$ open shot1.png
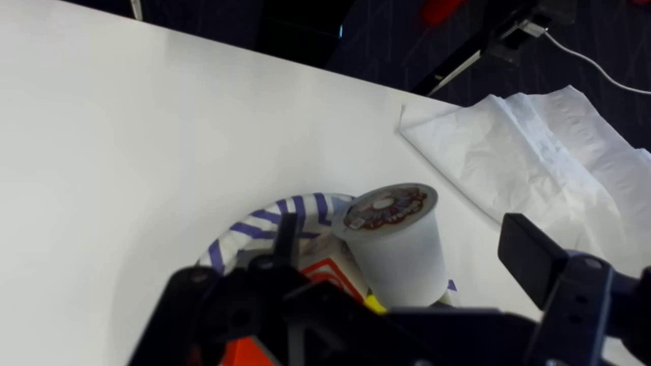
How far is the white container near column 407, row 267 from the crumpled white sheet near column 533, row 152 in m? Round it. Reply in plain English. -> Around 0.15 m.
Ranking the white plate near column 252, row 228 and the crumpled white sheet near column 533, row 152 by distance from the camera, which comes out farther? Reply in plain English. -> It's the crumpled white sheet.
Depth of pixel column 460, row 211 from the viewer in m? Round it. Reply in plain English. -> Somewhere near 0.26 m.
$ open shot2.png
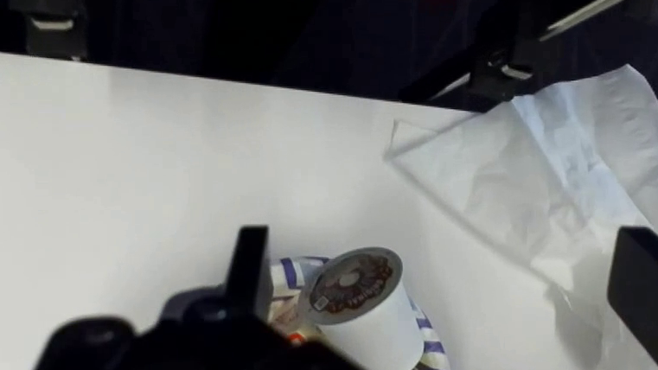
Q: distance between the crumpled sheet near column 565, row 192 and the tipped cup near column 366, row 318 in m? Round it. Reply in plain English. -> Estimated: 0.15 m.
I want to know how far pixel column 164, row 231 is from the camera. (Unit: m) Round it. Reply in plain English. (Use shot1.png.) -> Estimated at 0.20 m.
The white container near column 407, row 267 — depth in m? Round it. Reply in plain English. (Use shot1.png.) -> 0.16 m.
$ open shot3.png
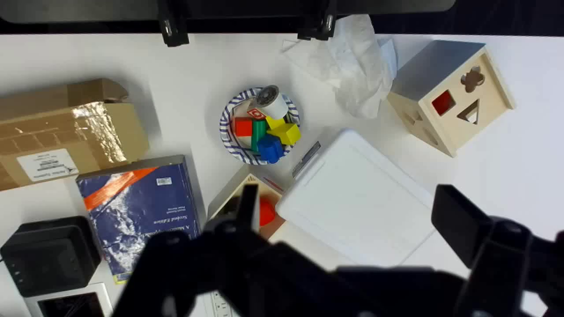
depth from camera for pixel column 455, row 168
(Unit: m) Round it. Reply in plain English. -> The depth is 0.78 m.
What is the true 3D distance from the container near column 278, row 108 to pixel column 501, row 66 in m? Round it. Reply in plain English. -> The distance is about 0.50 m.
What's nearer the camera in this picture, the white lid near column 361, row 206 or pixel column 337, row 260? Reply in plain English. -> The white lid near column 361, row 206, I think.
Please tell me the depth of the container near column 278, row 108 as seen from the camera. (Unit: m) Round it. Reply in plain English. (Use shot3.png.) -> It's 0.57 m away.
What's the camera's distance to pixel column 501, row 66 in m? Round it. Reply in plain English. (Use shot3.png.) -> The depth is 0.69 m.
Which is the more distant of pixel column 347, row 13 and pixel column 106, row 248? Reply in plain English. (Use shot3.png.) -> Pixel column 106, row 248 is further.
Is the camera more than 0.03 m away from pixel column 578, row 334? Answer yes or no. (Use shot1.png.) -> Yes
